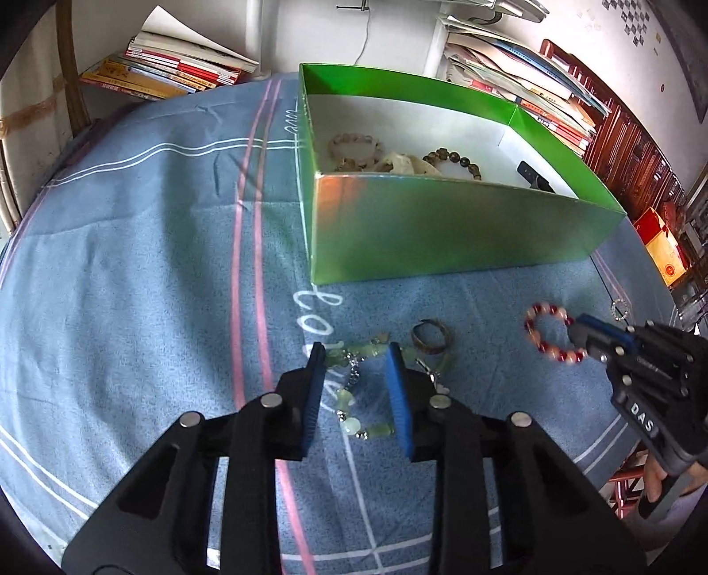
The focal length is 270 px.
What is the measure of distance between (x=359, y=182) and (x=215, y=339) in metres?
0.10

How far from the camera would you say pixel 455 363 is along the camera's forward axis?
0.446ft

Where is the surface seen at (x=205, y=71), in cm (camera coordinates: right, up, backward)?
(-22.8, 32.2, -27.8)

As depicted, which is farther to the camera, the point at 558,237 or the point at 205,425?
the point at 558,237

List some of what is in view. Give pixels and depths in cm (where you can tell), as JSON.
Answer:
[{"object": "dark ring", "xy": [431, 336]}, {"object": "wooden chair", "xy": [628, 146]}, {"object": "green box", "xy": [442, 231], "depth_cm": 12.7}, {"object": "pale green bead bracelet", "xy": [355, 399]}]

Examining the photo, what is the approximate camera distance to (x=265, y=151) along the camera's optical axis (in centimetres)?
22.0

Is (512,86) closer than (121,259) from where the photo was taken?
No

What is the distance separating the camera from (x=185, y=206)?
172 millimetres

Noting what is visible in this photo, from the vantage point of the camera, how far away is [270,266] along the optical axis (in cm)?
15.5

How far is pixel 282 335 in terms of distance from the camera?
0.13m

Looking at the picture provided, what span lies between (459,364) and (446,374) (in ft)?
0.03

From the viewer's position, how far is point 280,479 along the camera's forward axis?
93 millimetres

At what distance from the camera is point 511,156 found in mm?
289

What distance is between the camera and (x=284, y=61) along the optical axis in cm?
41.0

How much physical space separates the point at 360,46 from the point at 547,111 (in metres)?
0.38

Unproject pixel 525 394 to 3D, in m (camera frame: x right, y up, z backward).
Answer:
(0.103, -0.068, -0.128)

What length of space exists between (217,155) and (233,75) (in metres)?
0.23

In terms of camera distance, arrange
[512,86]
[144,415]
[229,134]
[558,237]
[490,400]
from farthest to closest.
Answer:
[512,86]
[229,134]
[558,237]
[490,400]
[144,415]
